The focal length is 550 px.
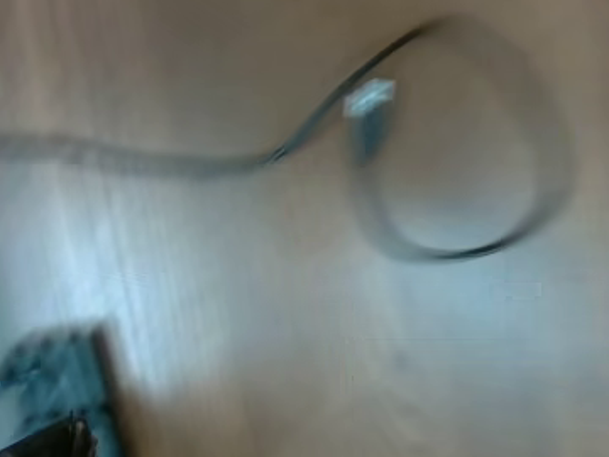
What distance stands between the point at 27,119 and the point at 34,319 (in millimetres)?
135

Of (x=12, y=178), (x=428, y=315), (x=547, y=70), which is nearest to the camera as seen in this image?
(x=547, y=70)

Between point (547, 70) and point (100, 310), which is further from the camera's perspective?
point (100, 310)

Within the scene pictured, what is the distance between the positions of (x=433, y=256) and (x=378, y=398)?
105mm

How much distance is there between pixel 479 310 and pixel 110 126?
0.264 metres

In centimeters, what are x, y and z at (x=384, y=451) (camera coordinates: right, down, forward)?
(5.6, 15.5, 37.2)

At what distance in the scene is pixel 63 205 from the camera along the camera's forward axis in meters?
0.382

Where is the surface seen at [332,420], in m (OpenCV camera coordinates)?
(0.020, 0.133, 0.375)

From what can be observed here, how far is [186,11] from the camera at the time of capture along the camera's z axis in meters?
0.347

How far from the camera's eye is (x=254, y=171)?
35.6 centimetres

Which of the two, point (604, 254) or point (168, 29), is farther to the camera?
point (168, 29)

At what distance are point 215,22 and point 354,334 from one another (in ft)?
0.699

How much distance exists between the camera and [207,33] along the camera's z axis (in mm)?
347

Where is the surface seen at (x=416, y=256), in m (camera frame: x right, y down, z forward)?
(0.072, 0.018, 0.346)

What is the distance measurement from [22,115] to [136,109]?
0.076 metres

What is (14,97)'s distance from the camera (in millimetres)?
376

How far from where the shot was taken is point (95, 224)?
1.249 feet

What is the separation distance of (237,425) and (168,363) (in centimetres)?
6.5

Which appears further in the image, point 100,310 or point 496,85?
point 100,310

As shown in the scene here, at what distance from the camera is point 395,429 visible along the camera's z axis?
36.8cm

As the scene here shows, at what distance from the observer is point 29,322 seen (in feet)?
1.317

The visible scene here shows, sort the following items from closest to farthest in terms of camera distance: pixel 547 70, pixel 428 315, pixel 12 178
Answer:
1. pixel 547 70
2. pixel 428 315
3. pixel 12 178

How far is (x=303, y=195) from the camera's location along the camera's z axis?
0.353 metres
